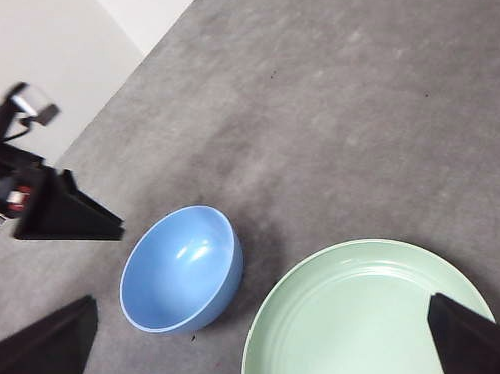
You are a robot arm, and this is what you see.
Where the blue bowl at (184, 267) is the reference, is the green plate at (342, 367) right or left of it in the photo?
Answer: Right.
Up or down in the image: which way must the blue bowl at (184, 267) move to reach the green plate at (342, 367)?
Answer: Down.
